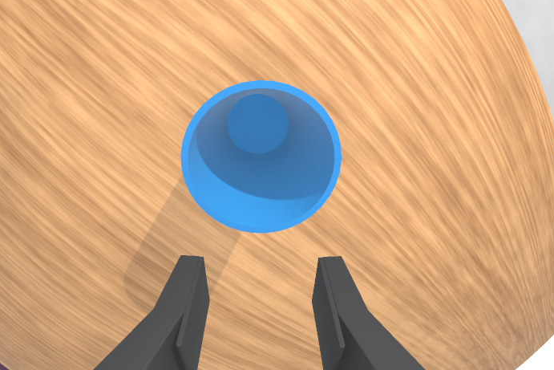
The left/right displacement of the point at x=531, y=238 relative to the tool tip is 33.9 cm right.
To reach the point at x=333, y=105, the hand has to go right.
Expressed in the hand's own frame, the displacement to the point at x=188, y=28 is 4.7 cm left, 8.2 cm up and 12.9 cm forward.
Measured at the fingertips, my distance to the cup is 12.0 cm.
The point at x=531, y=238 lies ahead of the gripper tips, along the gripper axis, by 13.9 cm.
